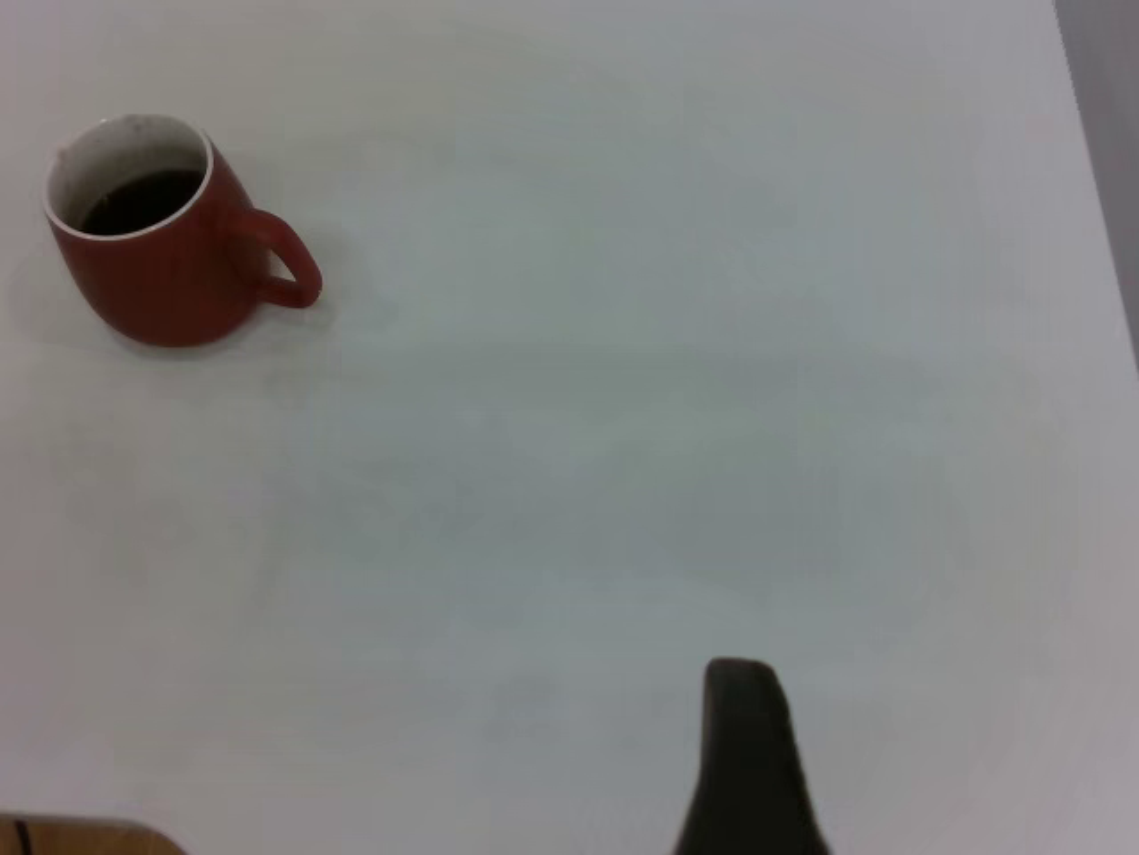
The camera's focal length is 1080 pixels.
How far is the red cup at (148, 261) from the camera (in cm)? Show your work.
Actual size ≈ 9.7 cm
Edge pixels: (94, 311), (237, 180)
Size in pixels = √((237 - 94)² + (311 - 180)²) = 194 px
Depth = focal length · actual size / size in pixels = 1080 · 9.7 / 194 = 54.0 cm
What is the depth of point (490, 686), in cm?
47.9
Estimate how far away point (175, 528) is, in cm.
51.8
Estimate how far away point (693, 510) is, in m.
0.52
